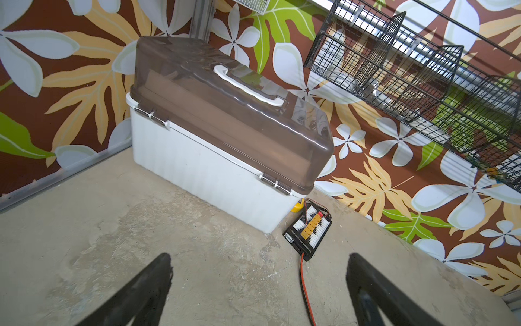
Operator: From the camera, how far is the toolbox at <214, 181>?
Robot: 12.7 inches
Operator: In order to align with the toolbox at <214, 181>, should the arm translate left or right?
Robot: left
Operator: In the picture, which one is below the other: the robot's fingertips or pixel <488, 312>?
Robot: pixel <488, 312>
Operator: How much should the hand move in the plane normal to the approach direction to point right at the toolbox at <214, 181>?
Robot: 3.0 inches to the left and 3.4 inches down
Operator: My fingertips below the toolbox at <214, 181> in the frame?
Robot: yes
